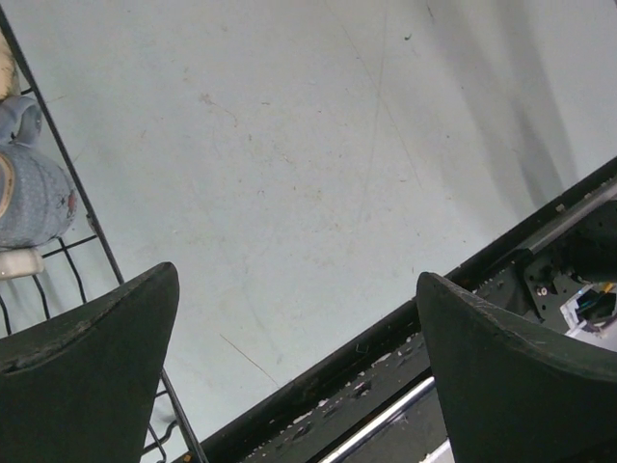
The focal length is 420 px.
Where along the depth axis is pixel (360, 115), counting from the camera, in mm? 430
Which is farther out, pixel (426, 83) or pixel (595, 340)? pixel (595, 340)
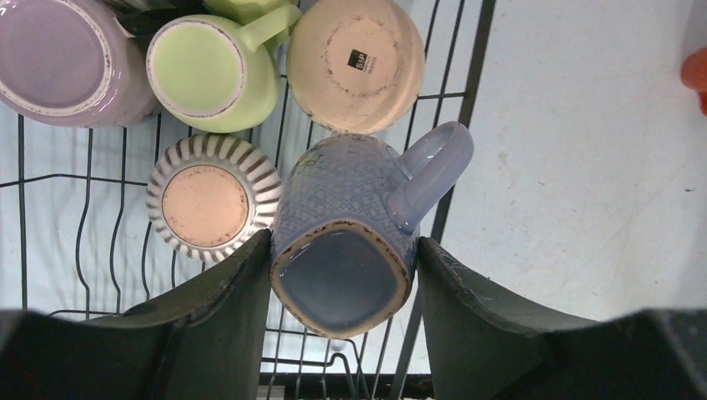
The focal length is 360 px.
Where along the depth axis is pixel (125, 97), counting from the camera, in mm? 225
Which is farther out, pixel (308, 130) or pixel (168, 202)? pixel (308, 130)
